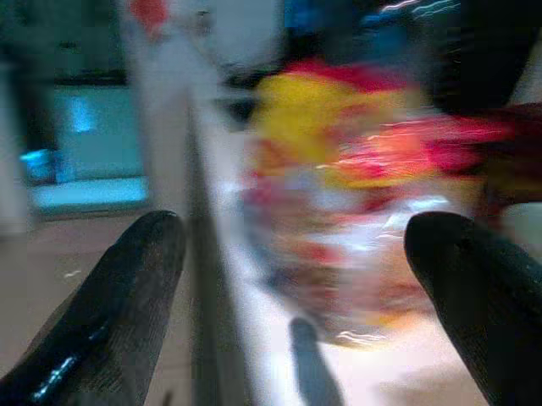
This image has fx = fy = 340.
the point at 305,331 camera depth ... 8in.
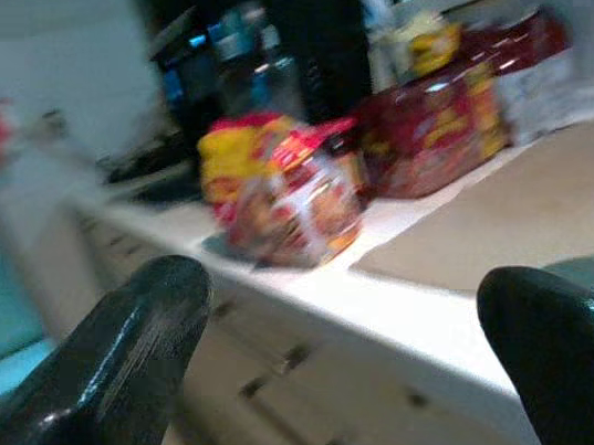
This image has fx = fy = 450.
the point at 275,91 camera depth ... 20in.
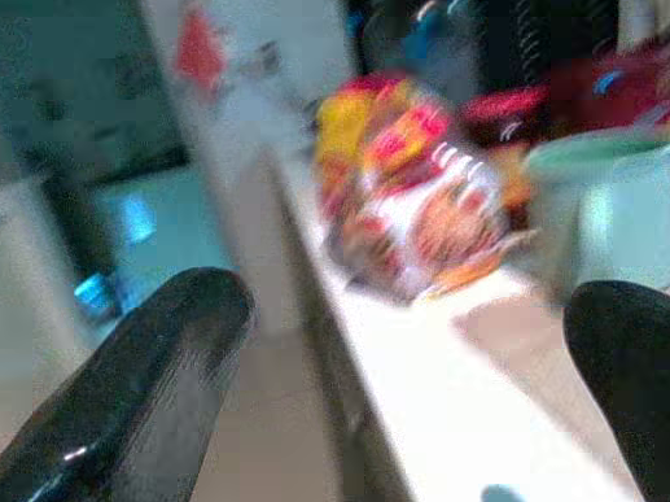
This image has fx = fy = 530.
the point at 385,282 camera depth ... 14in.
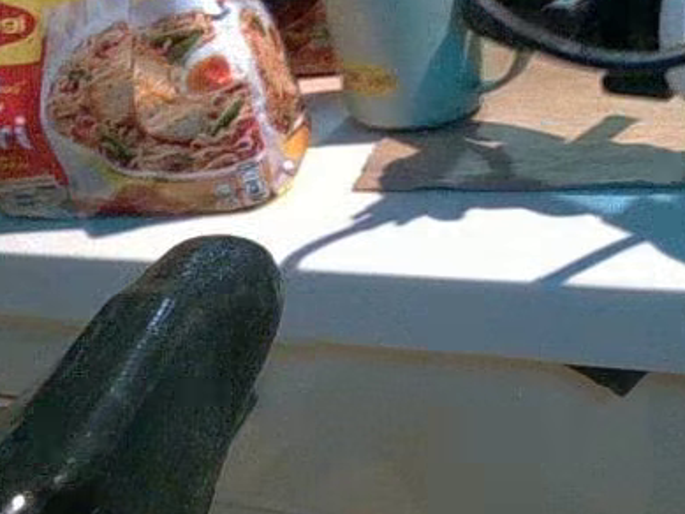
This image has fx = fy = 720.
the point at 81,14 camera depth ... 11in.
